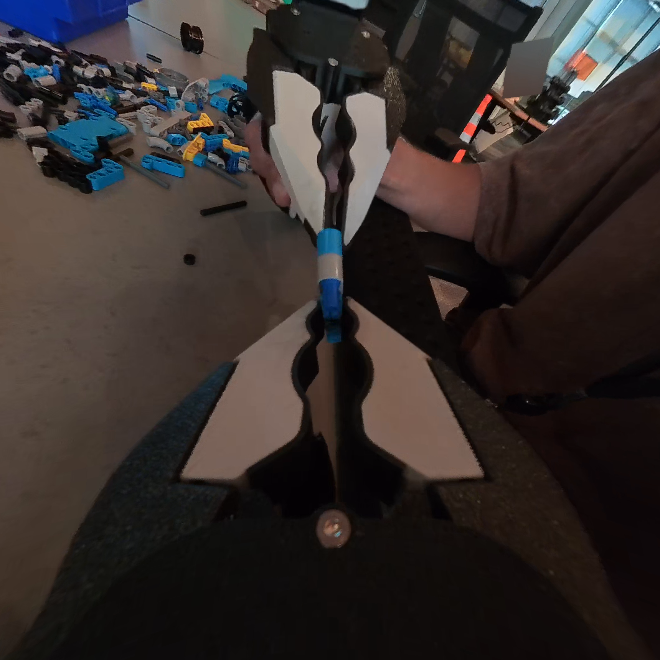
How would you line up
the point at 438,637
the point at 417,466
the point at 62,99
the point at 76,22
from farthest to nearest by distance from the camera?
the point at 76,22, the point at 62,99, the point at 417,466, the point at 438,637

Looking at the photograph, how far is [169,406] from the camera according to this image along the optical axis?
162 mm

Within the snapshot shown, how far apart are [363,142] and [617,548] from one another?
0.304 metres

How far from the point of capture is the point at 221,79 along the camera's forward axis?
1.404ft

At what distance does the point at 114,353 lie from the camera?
0.550 feet

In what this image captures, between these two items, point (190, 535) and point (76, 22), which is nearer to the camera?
point (190, 535)

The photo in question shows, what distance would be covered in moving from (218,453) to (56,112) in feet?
1.145

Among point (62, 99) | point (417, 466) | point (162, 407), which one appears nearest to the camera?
point (417, 466)

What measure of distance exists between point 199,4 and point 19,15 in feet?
1.625

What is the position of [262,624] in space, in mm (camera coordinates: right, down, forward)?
(-9, 40, 42)

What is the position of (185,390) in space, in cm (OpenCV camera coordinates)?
(-7.8, 3.3, 17.0)

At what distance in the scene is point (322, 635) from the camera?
41 mm

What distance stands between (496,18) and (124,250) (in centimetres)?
140.4

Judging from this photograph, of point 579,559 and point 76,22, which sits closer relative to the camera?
point 579,559

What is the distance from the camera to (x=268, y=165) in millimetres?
201

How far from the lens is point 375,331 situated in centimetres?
10.8

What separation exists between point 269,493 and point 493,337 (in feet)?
1.048

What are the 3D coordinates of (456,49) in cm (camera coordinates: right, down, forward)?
(44.1, -98.0, 106.0)

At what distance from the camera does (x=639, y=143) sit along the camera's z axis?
253mm

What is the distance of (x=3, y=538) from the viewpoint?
11.5 cm

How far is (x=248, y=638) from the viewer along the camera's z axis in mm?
41

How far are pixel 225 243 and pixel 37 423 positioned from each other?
163mm

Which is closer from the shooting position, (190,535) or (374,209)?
(190,535)
